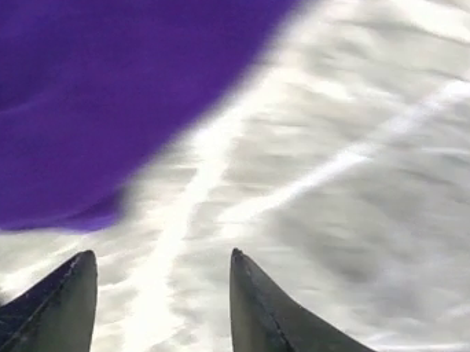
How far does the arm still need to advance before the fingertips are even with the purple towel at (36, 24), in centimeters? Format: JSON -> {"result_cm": 10.4}
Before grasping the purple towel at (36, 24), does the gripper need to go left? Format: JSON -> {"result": true}
